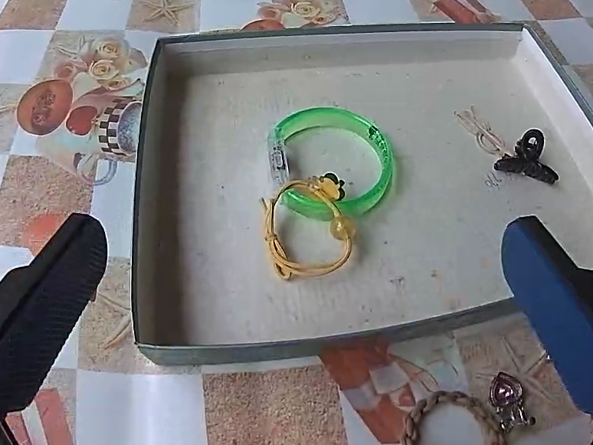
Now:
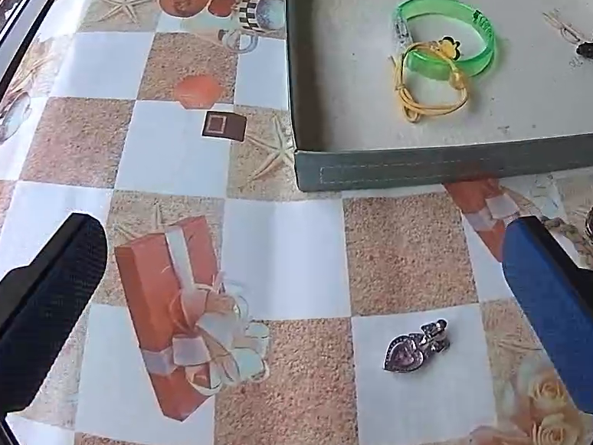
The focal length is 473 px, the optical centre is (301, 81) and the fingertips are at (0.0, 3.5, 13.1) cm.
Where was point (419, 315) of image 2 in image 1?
out of view
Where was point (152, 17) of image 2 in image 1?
[8, 133]
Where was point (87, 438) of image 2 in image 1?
out of view
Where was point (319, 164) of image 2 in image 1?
[165, 353]
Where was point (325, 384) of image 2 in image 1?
out of view
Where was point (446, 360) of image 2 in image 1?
out of view
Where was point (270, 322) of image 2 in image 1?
out of view
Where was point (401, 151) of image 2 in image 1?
[255, 343]
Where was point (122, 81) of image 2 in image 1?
out of view
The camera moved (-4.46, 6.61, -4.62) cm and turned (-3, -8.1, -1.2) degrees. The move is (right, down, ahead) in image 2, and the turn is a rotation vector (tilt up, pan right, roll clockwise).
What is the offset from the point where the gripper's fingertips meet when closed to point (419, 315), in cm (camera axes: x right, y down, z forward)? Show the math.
In image 1: out of view, so can't triangulate
Depth by eye ~ 20.2 cm
Right of the camera ~ 5.6 cm
Down from the camera ~ 11.2 cm
From the fingertips = (right, down, depth) - fingertips = (5.6, 11.2, 20.2) - (0.0, 3.5, 13.1) = (5.6, 7.7, 7.1) cm
Between the fingers? no
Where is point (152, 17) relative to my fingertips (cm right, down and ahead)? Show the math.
In image 1: (8, 133)
Lens distortion: too large to triangulate
Depth by eye ~ 34.9 cm
Right of the camera ~ -11.4 cm
Down from the camera ~ -5.0 cm
From the fingertips = (right, down, depth) - fingertips = (-11.4, -5.0, 34.9) - (0.0, 3.5, 13.1) = (-11.4, -8.5, 21.8) cm
Between the fingers? no
